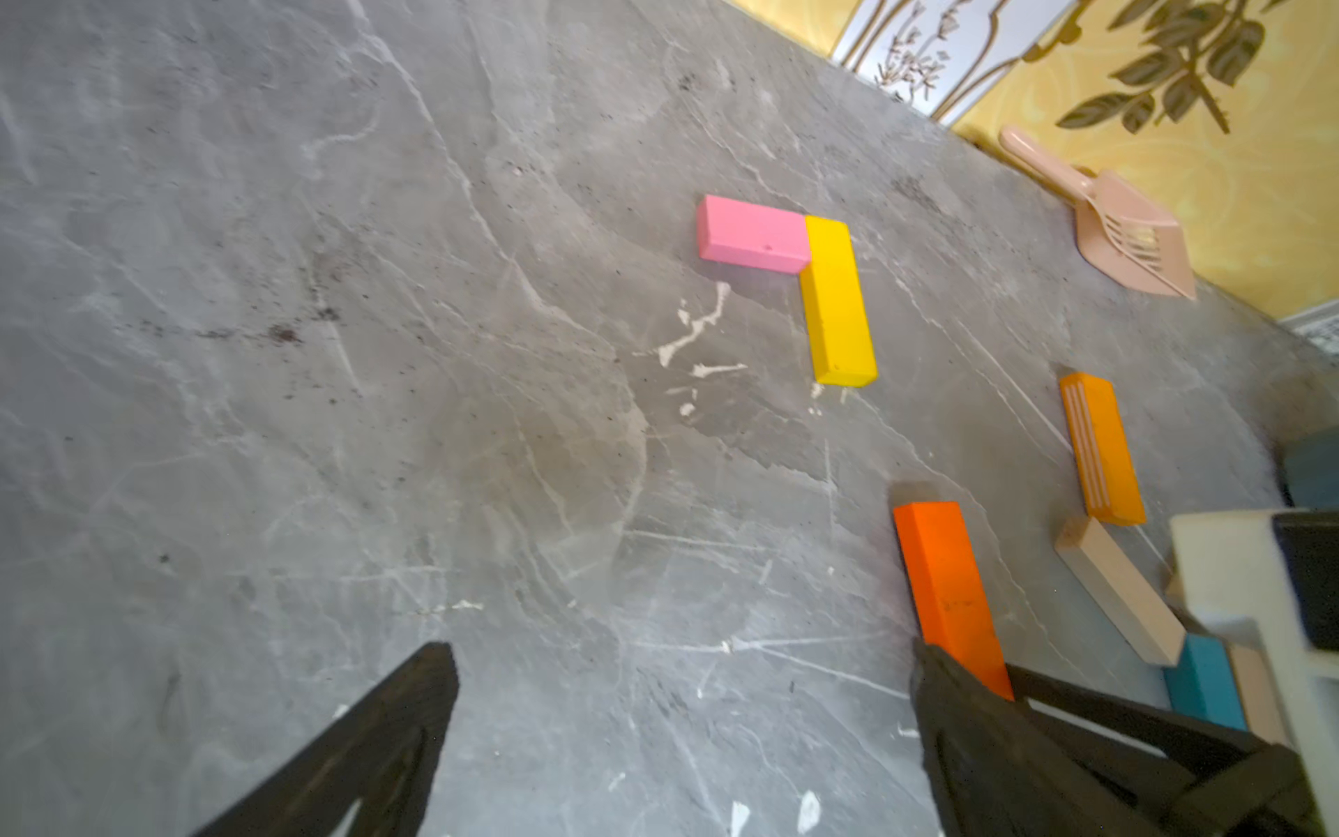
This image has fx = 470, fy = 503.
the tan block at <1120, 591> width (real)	2.8cm
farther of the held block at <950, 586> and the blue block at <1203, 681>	the blue block
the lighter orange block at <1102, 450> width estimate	3.3cm
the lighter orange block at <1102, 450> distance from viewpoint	28.5cm
